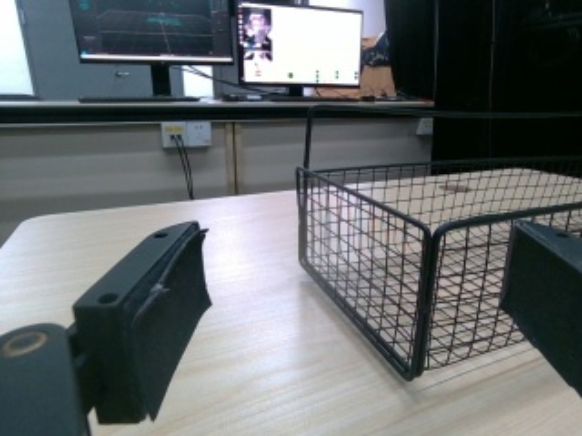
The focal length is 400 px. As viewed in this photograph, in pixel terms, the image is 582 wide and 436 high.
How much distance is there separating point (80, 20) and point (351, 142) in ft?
2.53

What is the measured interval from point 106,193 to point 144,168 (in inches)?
4.43

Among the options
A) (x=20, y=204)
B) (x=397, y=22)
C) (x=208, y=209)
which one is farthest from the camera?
(x=397, y=22)

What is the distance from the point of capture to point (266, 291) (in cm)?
29.3

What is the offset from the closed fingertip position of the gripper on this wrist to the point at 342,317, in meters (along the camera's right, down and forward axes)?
(0.018, 0.058, 0.146)

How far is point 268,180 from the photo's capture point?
114.9 cm

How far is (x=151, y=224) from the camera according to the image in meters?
0.43

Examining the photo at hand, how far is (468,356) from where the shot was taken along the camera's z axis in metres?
0.21

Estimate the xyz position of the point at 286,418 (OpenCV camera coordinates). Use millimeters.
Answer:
(-2, 91, 179)

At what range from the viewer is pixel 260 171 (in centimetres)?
113.2

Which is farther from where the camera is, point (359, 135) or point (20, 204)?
point (359, 135)

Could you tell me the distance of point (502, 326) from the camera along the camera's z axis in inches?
9.51

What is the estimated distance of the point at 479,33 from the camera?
4.023ft

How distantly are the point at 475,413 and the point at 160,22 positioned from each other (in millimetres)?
1059

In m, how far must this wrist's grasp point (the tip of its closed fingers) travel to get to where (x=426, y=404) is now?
0.12

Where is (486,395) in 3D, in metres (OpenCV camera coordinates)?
(0.095, 0.086, 0.185)

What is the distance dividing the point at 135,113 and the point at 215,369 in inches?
33.28

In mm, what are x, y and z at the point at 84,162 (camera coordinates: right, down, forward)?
(-498, -135, 983)

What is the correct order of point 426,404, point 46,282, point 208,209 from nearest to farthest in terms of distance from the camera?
point 426,404
point 46,282
point 208,209

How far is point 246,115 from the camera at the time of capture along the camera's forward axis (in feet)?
3.29

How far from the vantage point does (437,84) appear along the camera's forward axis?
1394mm

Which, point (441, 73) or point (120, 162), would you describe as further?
point (441, 73)

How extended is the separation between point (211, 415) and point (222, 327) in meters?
0.07

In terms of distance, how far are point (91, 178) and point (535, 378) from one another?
102.9 centimetres

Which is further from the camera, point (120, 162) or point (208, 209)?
point (120, 162)

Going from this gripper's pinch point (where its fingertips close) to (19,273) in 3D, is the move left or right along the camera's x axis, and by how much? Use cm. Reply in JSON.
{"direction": "left", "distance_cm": 23.3}

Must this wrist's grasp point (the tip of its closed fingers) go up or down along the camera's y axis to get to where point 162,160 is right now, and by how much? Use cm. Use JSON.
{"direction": "up", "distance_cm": 15.6}
